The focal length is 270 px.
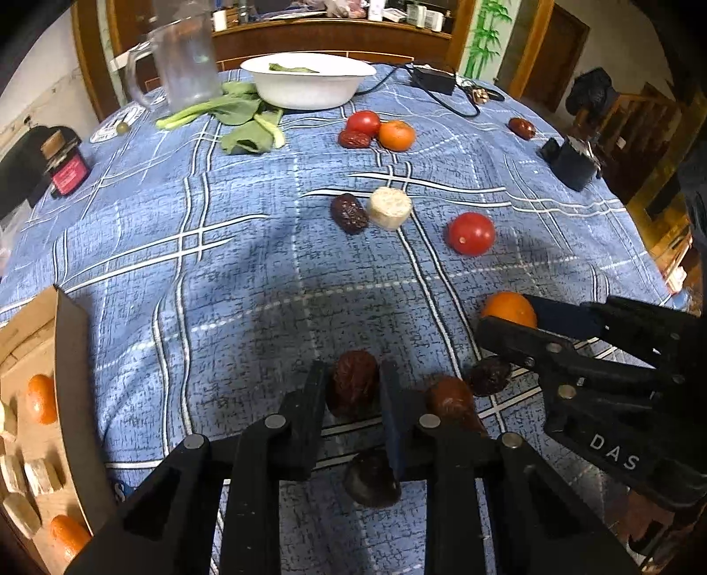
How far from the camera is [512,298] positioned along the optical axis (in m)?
0.128

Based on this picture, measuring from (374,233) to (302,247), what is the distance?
4.7cm

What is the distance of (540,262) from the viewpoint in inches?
6.68

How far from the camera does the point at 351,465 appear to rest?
10.0 cm

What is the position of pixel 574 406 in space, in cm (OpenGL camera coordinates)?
(6.6, -3.2, -5.5)

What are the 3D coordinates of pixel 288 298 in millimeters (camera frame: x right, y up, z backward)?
(-34, 0, -143)

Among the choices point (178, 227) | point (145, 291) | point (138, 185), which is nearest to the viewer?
point (145, 291)

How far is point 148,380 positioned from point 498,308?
0.629ft

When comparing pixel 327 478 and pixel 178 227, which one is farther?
pixel 178 227

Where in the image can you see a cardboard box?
[36, 399]

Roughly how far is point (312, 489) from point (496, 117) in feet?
1.601

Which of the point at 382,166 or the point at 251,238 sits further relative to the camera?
the point at 382,166

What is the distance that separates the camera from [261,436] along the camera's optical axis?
0.069m

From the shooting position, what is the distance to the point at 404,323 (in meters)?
0.144

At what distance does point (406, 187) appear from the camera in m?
0.191

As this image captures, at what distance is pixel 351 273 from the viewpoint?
0.153 m

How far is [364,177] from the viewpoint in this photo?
0.187 metres

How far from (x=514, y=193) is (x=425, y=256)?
0.454 feet

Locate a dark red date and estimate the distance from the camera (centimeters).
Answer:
(354,383), 11.0 centimeters

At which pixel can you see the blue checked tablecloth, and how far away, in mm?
(247, 264), 143 mm
